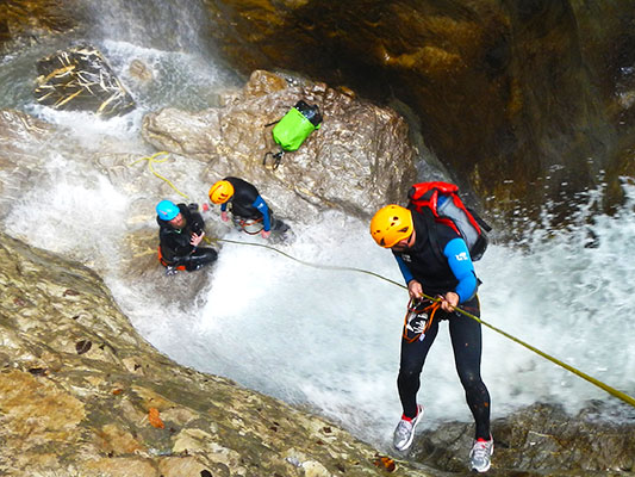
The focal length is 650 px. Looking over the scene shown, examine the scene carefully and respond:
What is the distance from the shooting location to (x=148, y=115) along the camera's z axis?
29.2 ft

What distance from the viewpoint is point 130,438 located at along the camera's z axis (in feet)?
11.8

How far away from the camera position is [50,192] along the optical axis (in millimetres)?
8377

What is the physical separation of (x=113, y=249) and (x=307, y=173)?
2431 millimetres

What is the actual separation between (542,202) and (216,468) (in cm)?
466

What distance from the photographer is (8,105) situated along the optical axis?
9.14 m

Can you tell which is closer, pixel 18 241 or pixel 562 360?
pixel 562 360

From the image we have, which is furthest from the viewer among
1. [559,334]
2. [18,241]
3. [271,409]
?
[18,241]

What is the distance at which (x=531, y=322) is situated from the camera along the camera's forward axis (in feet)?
19.6

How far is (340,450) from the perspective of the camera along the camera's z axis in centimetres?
428

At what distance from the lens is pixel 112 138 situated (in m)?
8.90

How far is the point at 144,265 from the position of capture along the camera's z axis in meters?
7.77

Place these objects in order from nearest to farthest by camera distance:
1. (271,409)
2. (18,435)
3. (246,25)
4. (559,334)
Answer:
(18,435)
(271,409)
(559,334)
(246,25)

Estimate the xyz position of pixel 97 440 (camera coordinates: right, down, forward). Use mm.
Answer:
(-1090, 1022, 3523)

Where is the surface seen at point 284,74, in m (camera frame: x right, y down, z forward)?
(-0.41, -2.20, 8.92)

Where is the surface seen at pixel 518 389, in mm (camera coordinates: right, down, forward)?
(1659, 1246, 5180)

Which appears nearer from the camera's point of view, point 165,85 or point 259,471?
point 259,471

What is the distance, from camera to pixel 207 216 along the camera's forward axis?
324 inches

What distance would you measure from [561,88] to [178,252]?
4423 millimetres

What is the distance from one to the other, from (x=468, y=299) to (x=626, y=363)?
158cm

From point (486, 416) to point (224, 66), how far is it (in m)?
6.57

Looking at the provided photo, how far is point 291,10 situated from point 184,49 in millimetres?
2148

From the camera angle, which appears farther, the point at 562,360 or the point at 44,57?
the point at 44,57
